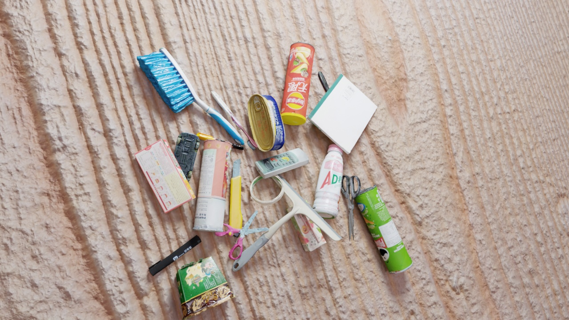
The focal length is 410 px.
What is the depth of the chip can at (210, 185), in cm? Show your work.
Edge pixels: (217, 140), (208, 231)
Real span across the line of sight ≈ 21.8 cm
Span in pixels = √((217 - 208)² + (231 - 140)²) = 91 px
Depth = focal length · real span / span in pixels = 410 · 21.8 / 91 = 98.2 cm
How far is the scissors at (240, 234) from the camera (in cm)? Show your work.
Edge pixels: (228, 253), (268, 228)
Real span across the line of sight ≈ 11.2 cm
Span in pixels = √((268 - 228)² + (253 - 228)²) = 47 px
Depth = focal length · real span / span in pixels = 410 · 11.2 / 47 = 97.7 cm
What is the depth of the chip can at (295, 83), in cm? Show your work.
Edge pixels: (302, 42), (292, 125)
Real span across the line of sight ≈ 22.3 cm
Span in pixels = √((302 - 292)² + (125 - 42)²) = 84 px
Depth = focal length · real span / span in pixels = 410 · 22.3 / 84 = 108.8 cm
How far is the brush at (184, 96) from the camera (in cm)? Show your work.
Edge pixels: (159, 49), (243, 145)
Real span across the line of sight ≈ 31.3 cm
Span in pixels = √((243 - 159)² + (145 - 49)²) = 128 px
Depth = focal length · real span / span in pixels = 410 · 31.3 / 128 = 100.3 cm
